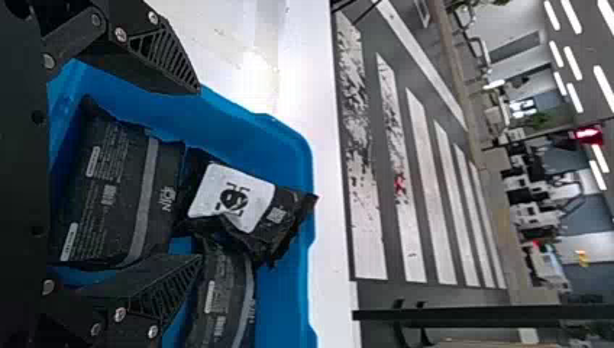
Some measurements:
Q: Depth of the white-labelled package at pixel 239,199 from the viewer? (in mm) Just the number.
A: 284
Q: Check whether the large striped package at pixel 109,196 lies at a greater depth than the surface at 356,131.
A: No
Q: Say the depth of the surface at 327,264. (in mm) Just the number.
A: 459
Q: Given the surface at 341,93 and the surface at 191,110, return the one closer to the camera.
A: surface at 191,110
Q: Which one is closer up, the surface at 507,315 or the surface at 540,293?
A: surface at 507,315
